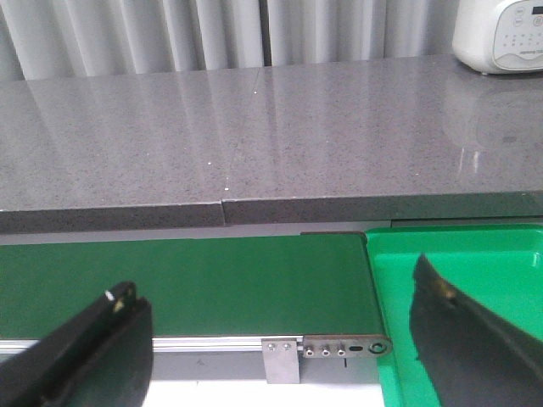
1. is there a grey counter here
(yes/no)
yes
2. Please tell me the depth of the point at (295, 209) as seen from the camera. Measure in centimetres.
about 55.4 cm
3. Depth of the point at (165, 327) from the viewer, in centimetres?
about 41.6 cm
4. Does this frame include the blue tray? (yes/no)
no
